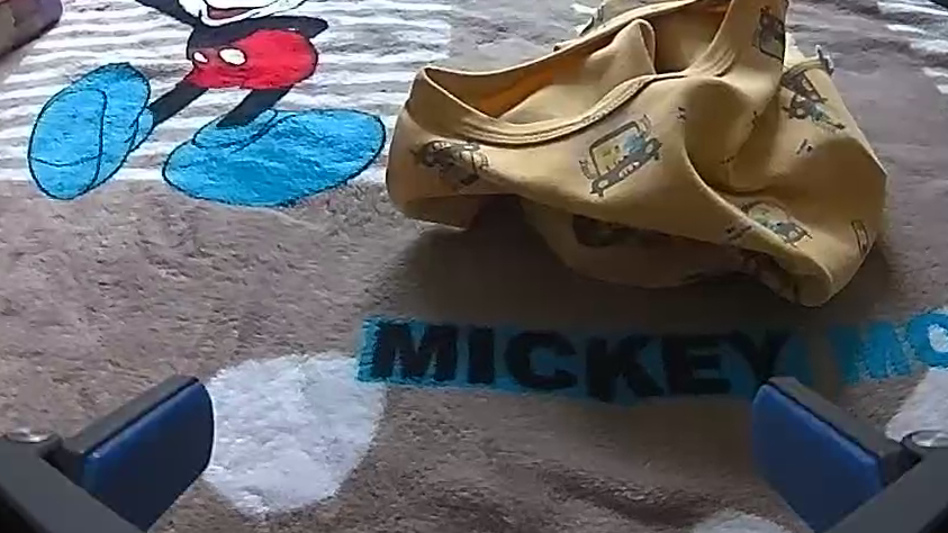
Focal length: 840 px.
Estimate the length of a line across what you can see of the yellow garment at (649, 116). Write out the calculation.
True span: about 20.4 cm
Opposite edges: (411, 89), (866, 142)
Apparent span = sqrt((866 - 411)^2 + (142 - 89)^2) = 458 px
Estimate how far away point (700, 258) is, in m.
0.34
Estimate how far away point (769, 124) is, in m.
0.35
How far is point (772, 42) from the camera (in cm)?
39.5
